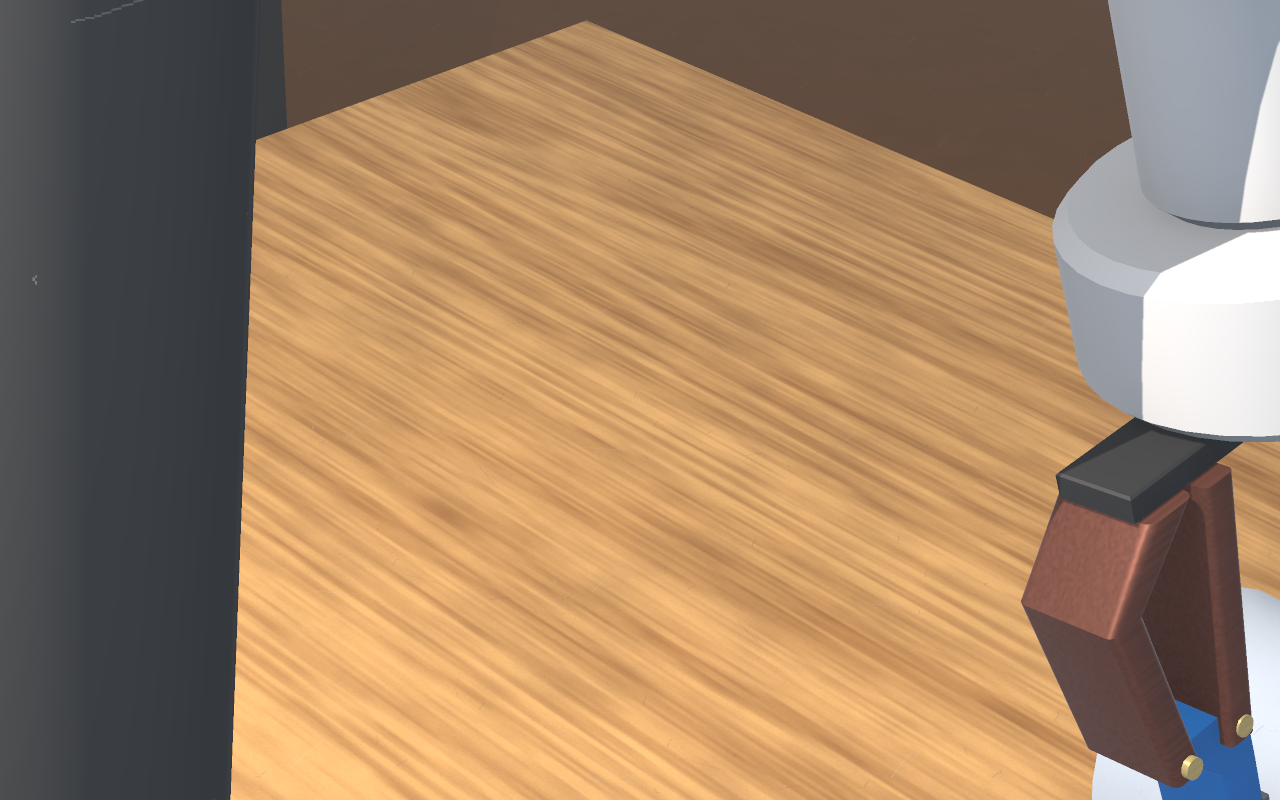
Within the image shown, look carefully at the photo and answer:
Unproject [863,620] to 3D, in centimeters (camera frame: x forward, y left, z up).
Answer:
(90.7, -8.8, -8.7)

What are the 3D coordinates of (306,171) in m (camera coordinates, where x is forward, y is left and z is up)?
(1.218, 0.177, 0.121)

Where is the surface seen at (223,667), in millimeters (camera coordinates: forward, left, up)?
(376, 68, -44)

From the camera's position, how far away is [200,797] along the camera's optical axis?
383mm

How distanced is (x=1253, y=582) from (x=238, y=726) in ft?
1.354

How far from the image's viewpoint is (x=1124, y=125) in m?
3.290

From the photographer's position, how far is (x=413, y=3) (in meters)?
3.564

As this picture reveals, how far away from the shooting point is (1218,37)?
391 millimetres

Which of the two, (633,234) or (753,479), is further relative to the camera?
(633,234)

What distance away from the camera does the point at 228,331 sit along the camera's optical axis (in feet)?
1.121

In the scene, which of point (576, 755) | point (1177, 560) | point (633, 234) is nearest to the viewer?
point (1177, 560)

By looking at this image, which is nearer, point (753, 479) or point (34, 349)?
point (34, 349)

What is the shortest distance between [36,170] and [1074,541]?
0.207 metres

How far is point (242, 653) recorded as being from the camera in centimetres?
87.4

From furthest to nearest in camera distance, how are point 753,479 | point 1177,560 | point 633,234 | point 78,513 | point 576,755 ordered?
point 633,234
point 753,479
point 576,755
point 1177,560
point 78,513

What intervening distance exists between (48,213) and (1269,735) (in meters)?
0.292

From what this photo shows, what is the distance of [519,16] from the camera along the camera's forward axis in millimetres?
3537

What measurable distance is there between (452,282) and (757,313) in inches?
5.91

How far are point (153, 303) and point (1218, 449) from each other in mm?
202

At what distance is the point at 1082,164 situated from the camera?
3177 millimetres

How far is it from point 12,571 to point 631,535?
620 millimetres

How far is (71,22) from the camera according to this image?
29.5 centimetres
